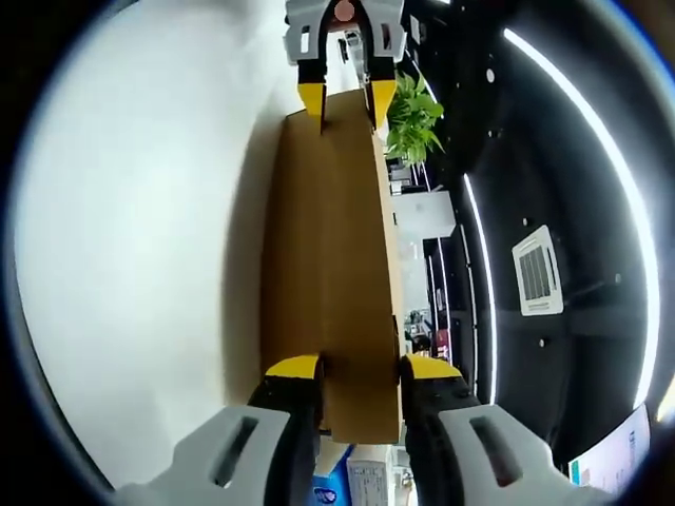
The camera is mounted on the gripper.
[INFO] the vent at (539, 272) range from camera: 1.93 m
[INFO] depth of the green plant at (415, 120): 0.66 m
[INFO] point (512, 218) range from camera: 2.65 m
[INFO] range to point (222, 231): 0.12 m
